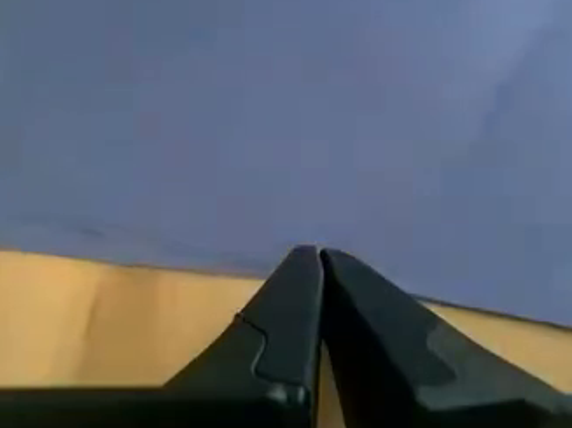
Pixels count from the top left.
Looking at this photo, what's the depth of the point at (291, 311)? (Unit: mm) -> 77 millimeters
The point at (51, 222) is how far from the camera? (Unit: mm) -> 140 millimeters
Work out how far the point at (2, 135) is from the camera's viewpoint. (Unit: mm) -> 157 millimeters
